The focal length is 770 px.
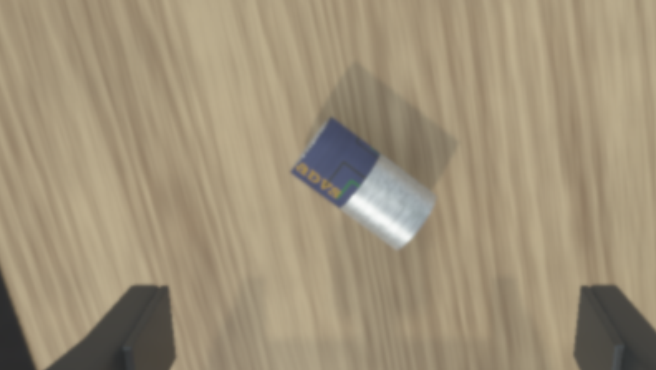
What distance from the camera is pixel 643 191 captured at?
29.8 cm

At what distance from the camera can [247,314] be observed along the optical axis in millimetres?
324

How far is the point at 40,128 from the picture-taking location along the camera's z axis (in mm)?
310

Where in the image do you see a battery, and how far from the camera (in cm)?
(363, 185), 28.0 cm

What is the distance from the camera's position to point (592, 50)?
28.6 centimetres

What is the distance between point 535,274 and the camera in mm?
311

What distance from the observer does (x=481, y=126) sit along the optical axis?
29.7 centimetres

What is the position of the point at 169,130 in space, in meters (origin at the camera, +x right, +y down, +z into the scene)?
(-0.060, -0.021, 0.306)

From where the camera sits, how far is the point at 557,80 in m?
0.29

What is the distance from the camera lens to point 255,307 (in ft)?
1.06
